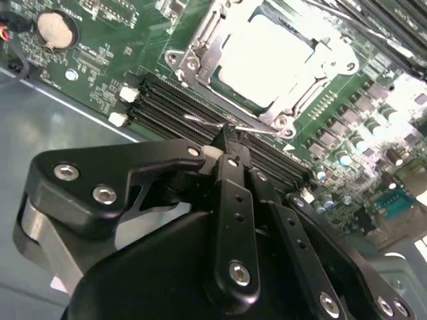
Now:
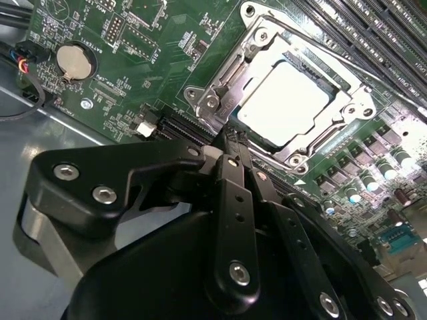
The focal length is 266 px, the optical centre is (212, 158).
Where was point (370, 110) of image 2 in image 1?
[353, 64]
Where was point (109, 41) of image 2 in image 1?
[88, 7]
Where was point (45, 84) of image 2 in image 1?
[30, 57]
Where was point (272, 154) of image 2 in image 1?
[257, 117]
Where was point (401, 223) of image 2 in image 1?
[395, 185]
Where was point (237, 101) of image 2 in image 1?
[217, 60]
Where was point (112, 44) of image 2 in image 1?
[91, 10]
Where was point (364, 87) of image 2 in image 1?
[344, 39]
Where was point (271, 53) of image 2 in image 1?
[245, 6]
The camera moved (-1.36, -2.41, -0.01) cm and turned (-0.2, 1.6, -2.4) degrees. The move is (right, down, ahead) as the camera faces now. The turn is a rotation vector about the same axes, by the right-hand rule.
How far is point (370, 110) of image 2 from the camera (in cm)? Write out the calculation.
Match in image 1: (353, 64)
Lens distortion: small
Without the rotation = (353, 64) rotated by (0.2, -1.6, 2.4) degrees = (348, 70)
Disparity in y = 70 - 110 = -40 px
Pixels from centre = 70 - 158 = -88 px
Depth = (focal length * move down - pixels from centre * move ahead) / disparity = (266 * (-2.41) - (-88) * (-0.01)) / (-40) = (-641.06 - 0.88) / (-40) = -641.94 / (-40) = 16.0 cm
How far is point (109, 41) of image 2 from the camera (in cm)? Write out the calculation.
Match in image 1: (88, 7)
Lens distortion: small
Without the rotation = (88, 7) rotated by (0.2, -1.6, 2.4) degrees = (85, -2)
Disparity in y = -2 - 41 = -43 px
Pixels from centre = -2 - 158 = -160 px
Depth = (focal length * move down - pixels from centre * move ahead) / disparity = (266 * (-2.41) - (-160) * (-0.01)) / (-43) = (-641.06 - 1.6) / (-43) = -642.66 / (-43) = 14.9 cm
